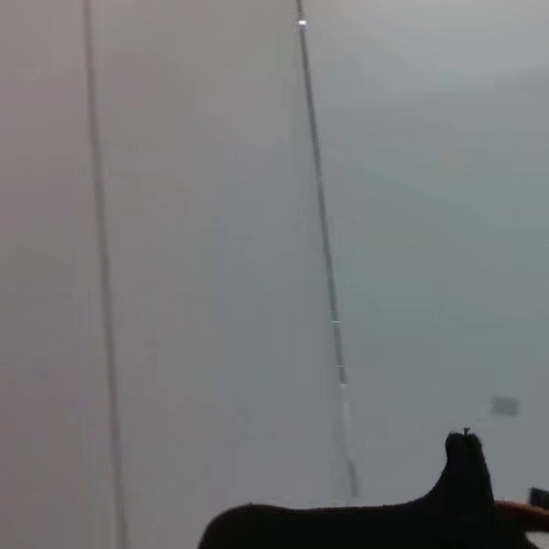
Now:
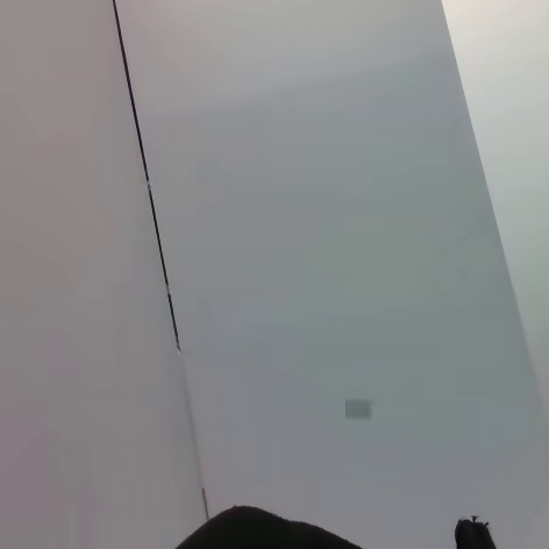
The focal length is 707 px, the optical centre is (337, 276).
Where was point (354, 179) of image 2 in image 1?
[518, 181]
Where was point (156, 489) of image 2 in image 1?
[307, 454]
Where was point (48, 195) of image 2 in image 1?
[238, 179]
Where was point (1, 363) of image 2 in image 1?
[193, 322]
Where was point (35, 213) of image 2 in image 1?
[227, 194]
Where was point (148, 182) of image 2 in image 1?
[319, 176]
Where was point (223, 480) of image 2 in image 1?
[366, 457]
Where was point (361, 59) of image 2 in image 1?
[537, 63]
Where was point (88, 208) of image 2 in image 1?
[270, 193]
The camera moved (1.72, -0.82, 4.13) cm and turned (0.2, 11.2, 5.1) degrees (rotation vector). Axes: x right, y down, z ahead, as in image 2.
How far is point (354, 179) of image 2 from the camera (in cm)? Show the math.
Same point in image 1: (518, 181)
Lens distortion: small
With the camera's turn undone = (518, 181) rotated by (-0.2, -11.2, -5.1) degrees = (367, 177)
Parallax in x = 367 - 354 = 13 px
Pixels from centre = 367 - 337 = 30 px
Depth = (focal length · move right - pixels from centre · move ahead) / parallax = (707 · 1.72 - 30 · 4.13) / 13 = (1216.04 - 123.9) / 13 = 1092.14 / 13 = 84.0 cm
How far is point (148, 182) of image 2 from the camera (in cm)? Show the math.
Same point in image 1: (319, 176)
Lens distortion: small
With the camera's turn undone = (319, 176) rotated by (-0.2, -11.2, -5.1) degrees = (169, 184)
Parallax in x = 169 - 148 = 21 px
Pixels from centre = 169 - 337 = -168 px
Depth = (focal length · move right - pixels from centre · move ahead) / parallax = (707 · 1.72 - (-168) · 4.13) / 21 = (1216.04 - (-693.84)) / 21 = 1909.88 / 21 = 90.9 cm
